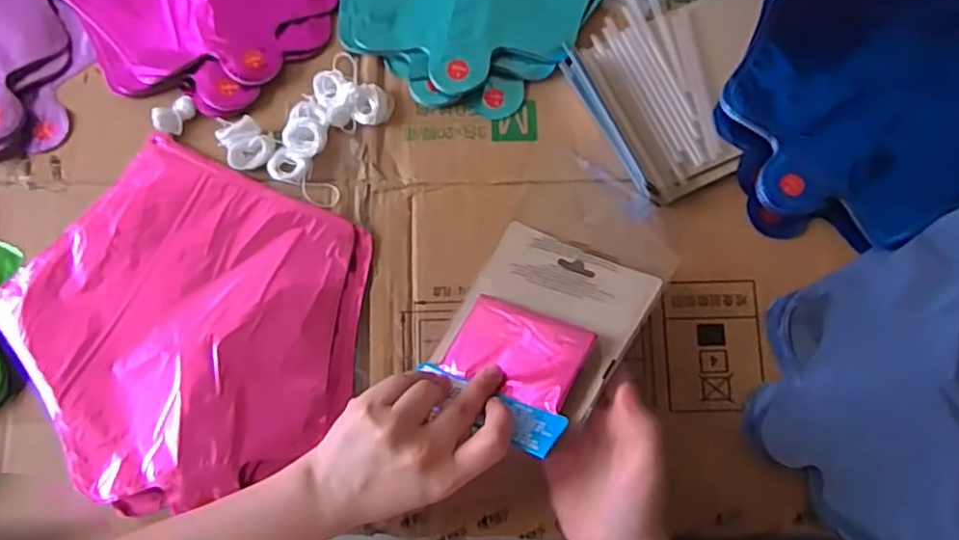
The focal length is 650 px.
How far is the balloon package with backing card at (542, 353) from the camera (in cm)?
42.4
